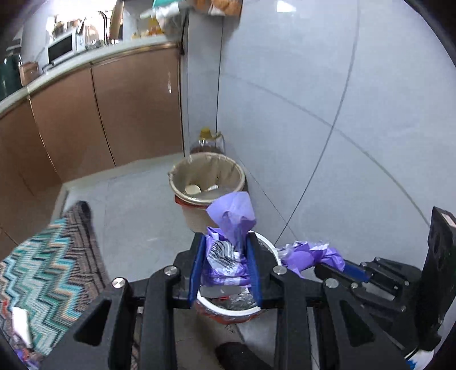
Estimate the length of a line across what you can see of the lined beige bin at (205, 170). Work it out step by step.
True size: about 26.4 cm
Edge pixels: (178, 204), (243, 170)
Size in pixels = sqrt((243 - 178)^2 + (204 - 170)^2) = 73 px
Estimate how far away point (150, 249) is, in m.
0.68
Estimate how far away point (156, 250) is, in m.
0.68
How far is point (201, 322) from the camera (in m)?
0.47
